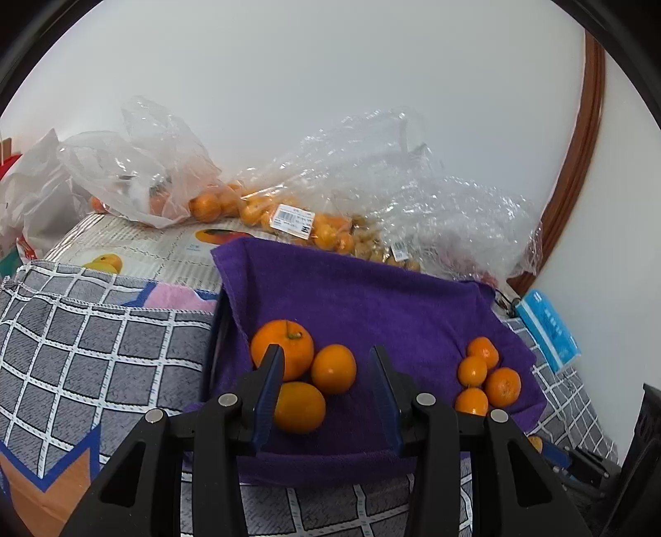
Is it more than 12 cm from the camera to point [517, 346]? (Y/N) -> Y
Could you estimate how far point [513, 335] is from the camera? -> 25.8 cm
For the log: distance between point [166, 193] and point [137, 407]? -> 23.8 cm
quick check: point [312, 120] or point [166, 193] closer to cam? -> point [166, 193]
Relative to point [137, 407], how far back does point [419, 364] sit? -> 11.3 cm
